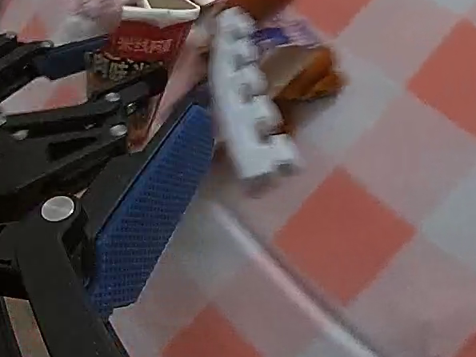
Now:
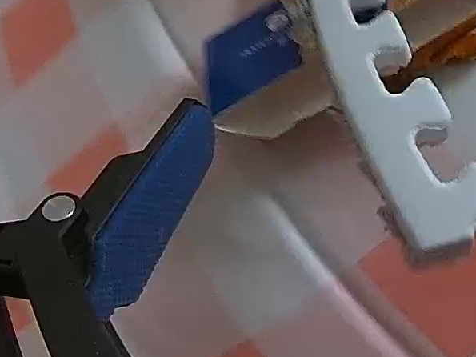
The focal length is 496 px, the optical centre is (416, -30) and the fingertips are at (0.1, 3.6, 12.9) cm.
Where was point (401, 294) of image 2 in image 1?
[301, 257]
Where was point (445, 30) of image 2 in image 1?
[296, 73]
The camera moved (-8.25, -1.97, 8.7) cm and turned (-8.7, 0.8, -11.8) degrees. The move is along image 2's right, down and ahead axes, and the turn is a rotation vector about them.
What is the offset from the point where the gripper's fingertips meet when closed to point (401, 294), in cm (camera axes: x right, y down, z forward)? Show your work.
In image 1: (301, 257)
Lens distortion: large, but it mostly cancels out here
With the camera's turn undone = (301, 257) rotated by (8.7, -0.8, 11.8) degrees = (256, 138)
Parallax in y = 138 - 294 = -156 px
Pixels from centre = 138 - (-30) = 168 px
Depth = (focal length · move down - pixels from centre · move ahead) / parallax = (496 · (-1.97) - 168 · 8.7) / (-156) = (-977.12 - 1461.6) / (-156) = -2438.72 / (-156) = 15.6 cm
Right of the camera ≈ -0.6 cm
Down from the camera ≈ 12.1 cm
From the fingertips = (right, down, depth) - fingertips = (-0.6, 12.1, 15.6) - (0.1, 3.6, 12.9) = (-0.7, 8.5, 2.7) cm
Between the fingers? no
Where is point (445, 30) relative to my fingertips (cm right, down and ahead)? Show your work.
In image 1: (296, 73)
Lens distortion: small
With the camera's turn undone = (296, 73) rotated by (8.7, -0.8, 11.8) degrees = (280, -30)
Parallax in x = 280 - 445 = -165 px
Pixels from centre = 280 - 416 = -136 px
Depth = (focal length · move right - pixels from centre · move ahead) / parallax = (496 · (-8.25) - (-136) · 8.7) / (-165) = (-4092 - (-1183.2)) / (-165) = -2908.8 / (-165) = 17.6 cm
Right of the camera = (x - centre x) · depth / focal length = (445 - 416) · 17.6 / 496 = 1.0 cm
Down from the camera = (y - centre y) · depth / focal length = (30 - (-30)) · 17.6 / 496 = 2.1 cm
From the fingertips = (right, down, depth) - fingertips = (1.0, 2.1, 17.6) - (0.1, 3.6, 12.9) = (0.9, -1.5, 4.7) cm
Between the fingers? no
